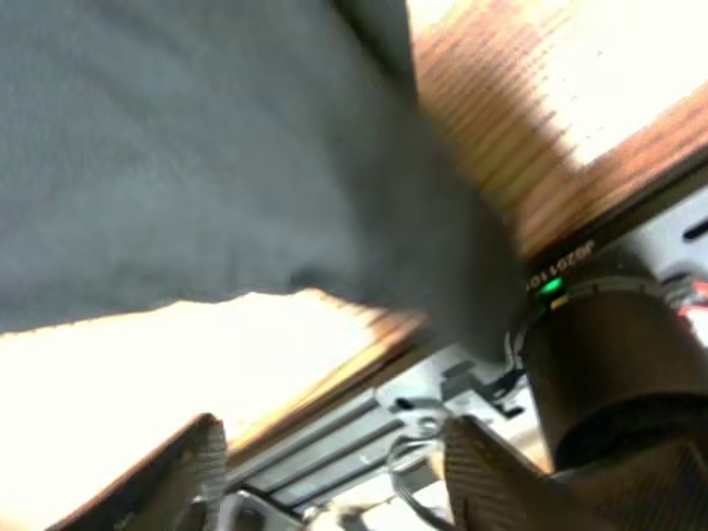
[request] How far into the scene is the shirt seen at (132, 162), counting from the camera? Give it in mm.
[reply] approximately 209 mm
[request] From the camera, how far is the spot at pixel (230, 385)? Give it in mm.
[reply] approximately 286 mm
[request] Relative to the camera, is the spot at pixel (143, 468) nearer than the spot at pixel (555, 53)? True or false?
[reply] true
